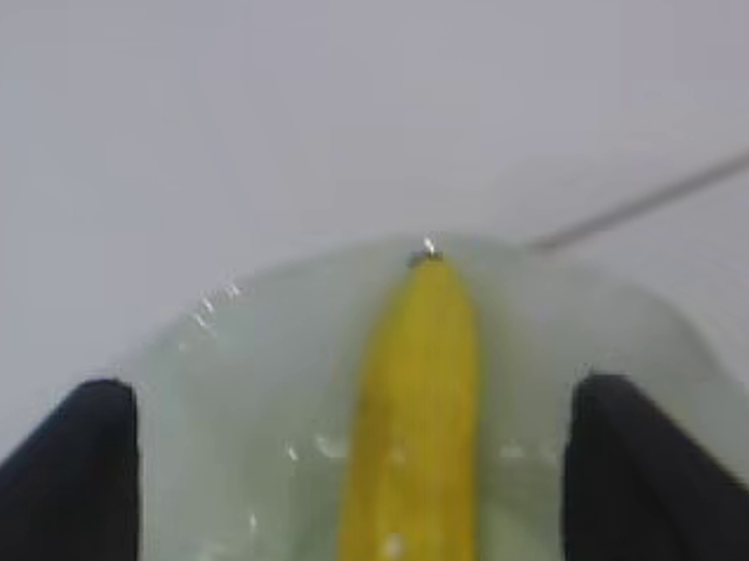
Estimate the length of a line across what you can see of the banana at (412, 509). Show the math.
Physical size ≈ 4.0 cm
Edges: (340, 514), (476, 506)
Size in the image = √((476 − 340)² + (514 − 506)²) = 136 px
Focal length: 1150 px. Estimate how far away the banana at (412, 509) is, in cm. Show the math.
Distance = focal length × physical size ÷ size in the image = 1150 × 4.0 ÷ 136 = 33.8 cm
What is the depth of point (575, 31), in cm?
51.5
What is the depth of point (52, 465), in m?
0.10
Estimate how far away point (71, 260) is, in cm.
46.2
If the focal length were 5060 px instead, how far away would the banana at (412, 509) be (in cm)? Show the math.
Distance = focal length × physical size ÷ size in the image = 5060 × 4.0 ÷ 136 = 148.8 cm
